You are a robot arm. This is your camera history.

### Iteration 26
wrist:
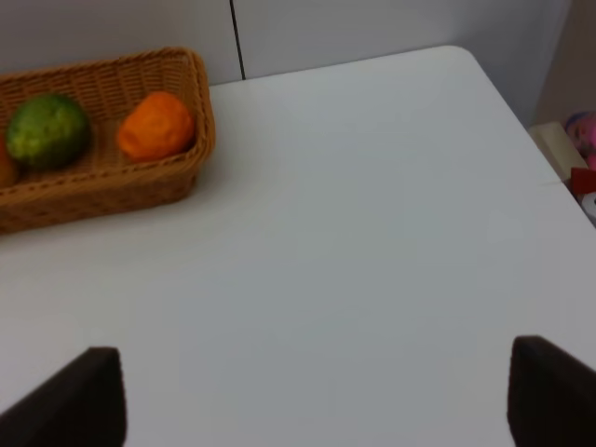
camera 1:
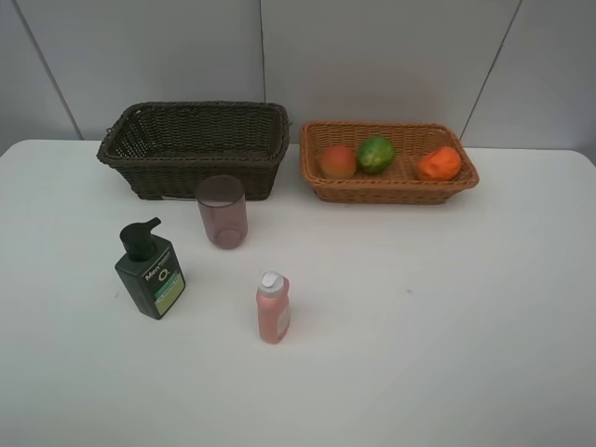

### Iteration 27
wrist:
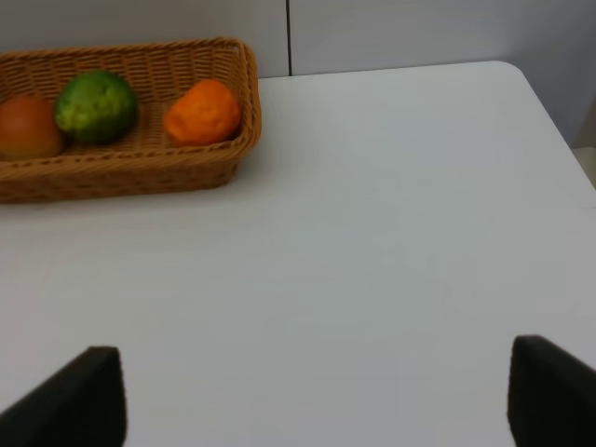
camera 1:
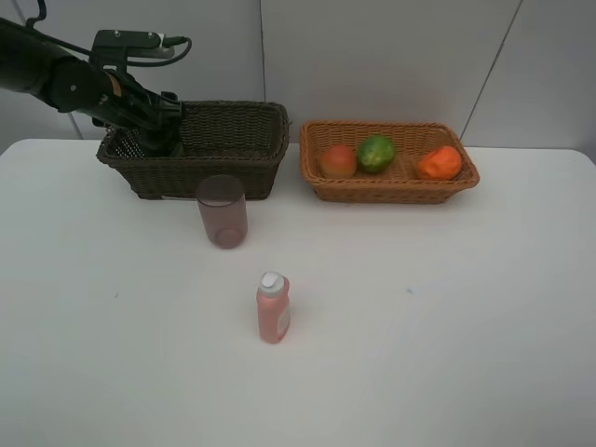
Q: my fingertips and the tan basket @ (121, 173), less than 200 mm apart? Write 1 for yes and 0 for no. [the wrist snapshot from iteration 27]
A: 0
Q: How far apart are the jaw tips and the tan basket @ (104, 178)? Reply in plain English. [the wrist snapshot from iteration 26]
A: My estimate: 408 mm.
